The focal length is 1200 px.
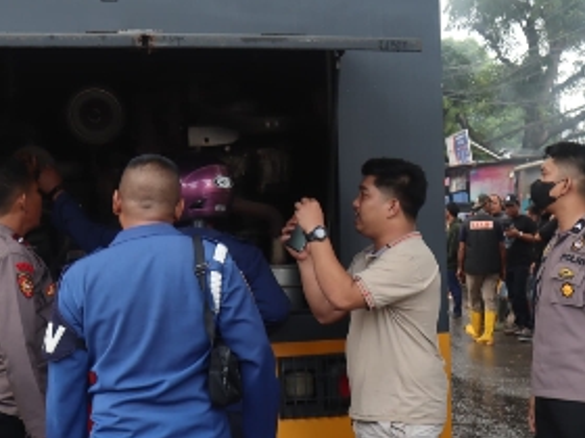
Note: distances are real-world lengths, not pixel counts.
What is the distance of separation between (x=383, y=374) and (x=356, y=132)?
3.95ft

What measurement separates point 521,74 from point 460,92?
2.00 m

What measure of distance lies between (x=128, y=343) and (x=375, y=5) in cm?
198

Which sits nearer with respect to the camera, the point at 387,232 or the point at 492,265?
the point at 387,232

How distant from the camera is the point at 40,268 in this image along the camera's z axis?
4.53 metres

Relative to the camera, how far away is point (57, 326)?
147 inches

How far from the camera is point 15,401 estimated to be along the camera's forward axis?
439 centimetres

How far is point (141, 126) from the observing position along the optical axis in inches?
258

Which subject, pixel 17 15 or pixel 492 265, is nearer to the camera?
pixel 17 15

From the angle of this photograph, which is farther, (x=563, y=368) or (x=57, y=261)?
(x=57, y=261)

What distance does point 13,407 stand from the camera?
4.44 metres

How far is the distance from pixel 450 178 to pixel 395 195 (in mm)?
25357

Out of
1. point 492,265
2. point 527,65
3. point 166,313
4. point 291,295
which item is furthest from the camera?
point 527,65

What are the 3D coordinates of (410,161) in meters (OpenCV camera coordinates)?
(0.47, -0.23, 4.82)

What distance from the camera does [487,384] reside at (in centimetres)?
1171

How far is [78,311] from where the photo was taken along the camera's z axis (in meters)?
3.69

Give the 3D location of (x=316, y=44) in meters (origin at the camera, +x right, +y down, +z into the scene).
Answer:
(0.09, -0.64, 4.50)

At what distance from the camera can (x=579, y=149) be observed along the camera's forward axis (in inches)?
183

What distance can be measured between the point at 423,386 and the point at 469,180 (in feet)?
80.4

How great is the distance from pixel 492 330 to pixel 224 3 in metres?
11.6

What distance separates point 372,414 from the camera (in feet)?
14.0

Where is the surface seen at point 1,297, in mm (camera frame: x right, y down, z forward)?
(-1010, 280, 4367)

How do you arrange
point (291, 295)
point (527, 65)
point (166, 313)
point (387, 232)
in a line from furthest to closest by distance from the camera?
point (527, 65)
point (291, 295)
point (387, 232)
point (166, 313)
